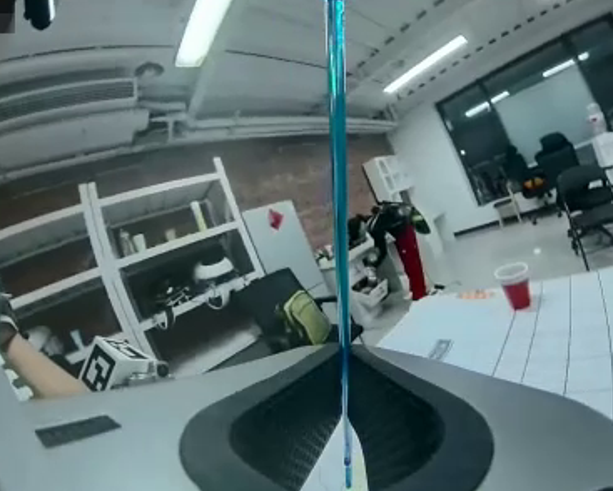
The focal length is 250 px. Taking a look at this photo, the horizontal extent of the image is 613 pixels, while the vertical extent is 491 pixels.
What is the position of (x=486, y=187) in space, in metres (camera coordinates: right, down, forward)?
(3.286, -1.023, 3.827)

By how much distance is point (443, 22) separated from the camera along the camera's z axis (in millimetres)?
1819

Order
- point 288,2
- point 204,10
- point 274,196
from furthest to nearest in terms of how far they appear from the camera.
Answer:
1. point 274,196
2. point 288,2
3. point 204,10

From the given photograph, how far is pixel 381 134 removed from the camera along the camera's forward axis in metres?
4.705

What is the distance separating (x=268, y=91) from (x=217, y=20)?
5.413ft

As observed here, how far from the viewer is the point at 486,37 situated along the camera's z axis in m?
2.477

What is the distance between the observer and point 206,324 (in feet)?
7.543

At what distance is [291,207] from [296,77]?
1.629 m

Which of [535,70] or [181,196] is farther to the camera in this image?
[535,70]

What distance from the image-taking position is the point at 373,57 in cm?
253.6

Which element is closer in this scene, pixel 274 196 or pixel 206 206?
pixel 206 206

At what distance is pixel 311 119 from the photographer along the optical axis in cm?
305.1

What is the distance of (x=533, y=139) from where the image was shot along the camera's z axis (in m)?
2.972

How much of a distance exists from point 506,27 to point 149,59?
463.1cm

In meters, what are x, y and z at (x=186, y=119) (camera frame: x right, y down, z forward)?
(-1.172, -1.154, 2.168)

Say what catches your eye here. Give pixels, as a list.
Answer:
- stick [336, 177]

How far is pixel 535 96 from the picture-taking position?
8.829ft

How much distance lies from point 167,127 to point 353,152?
2841 mm
